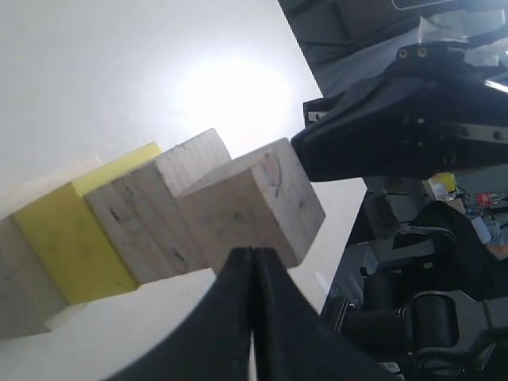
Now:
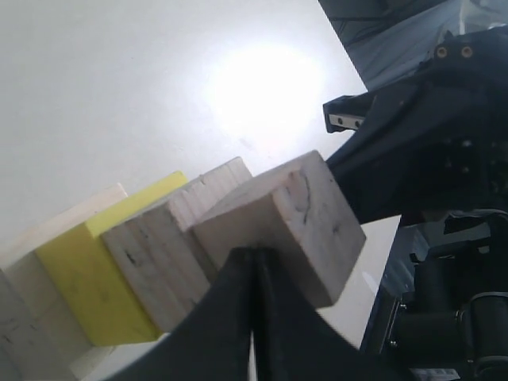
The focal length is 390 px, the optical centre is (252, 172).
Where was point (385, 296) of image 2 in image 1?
[335, 301]
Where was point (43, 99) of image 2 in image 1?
[21, 81]
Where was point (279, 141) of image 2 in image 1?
[245, 145]
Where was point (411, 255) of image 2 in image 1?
[361, 269]
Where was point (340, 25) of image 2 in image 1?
[306, 47]
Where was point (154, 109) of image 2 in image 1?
[128, 102]
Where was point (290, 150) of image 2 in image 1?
hidden
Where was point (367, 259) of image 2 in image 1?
[321, 262]
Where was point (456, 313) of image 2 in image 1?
[399, 310]
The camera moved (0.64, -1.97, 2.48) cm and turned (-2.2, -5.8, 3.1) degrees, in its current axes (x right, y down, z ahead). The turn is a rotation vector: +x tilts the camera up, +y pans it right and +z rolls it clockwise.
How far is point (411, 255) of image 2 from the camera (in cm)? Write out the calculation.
Match in image 1: (361, 269)
Lens distortion: small
Corrected for the turn = (361, 269) rotated by (2.2, 5.8, -3.1) degrees = (409, 249)
Parallax in y = 249 - 255 = -6 px, too small to triangulate
Depth by eye: about 142.2 cm
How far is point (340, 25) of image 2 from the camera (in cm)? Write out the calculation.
Match in image 1: (306, 47)
Lens distortion: small
Corrected for the turn = (306, 47) rotated by (2.2, 5.8, -3.1) degrees = (340, 24)
Parallax in y = 24 - 25 = -1 px, too small to triangulate
Depth by eye: about 251.9 cm
